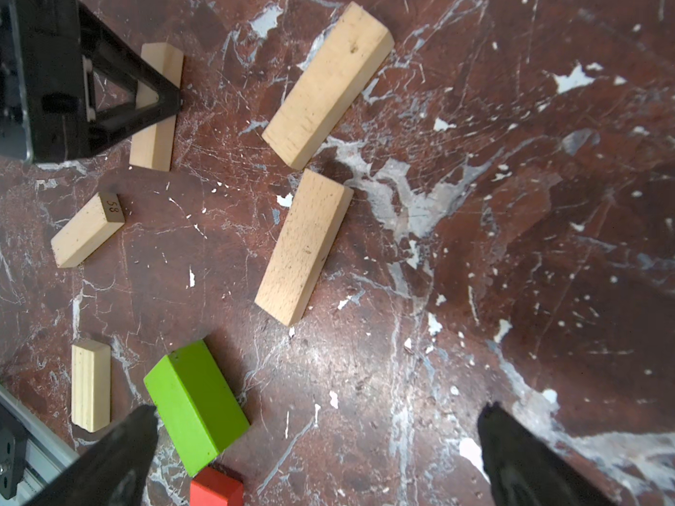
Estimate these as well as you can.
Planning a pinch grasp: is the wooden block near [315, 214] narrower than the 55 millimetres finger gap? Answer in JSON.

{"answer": true}

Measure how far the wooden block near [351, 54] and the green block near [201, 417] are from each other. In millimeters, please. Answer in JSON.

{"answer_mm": 198}

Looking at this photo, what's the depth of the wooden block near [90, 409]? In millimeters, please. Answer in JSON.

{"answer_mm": 254}

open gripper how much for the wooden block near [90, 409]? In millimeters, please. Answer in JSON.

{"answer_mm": 31}

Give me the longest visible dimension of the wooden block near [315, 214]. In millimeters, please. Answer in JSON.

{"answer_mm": 75}

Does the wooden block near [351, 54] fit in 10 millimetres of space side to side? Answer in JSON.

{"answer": false}

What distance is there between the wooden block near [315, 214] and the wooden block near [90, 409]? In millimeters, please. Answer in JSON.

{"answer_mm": 240}

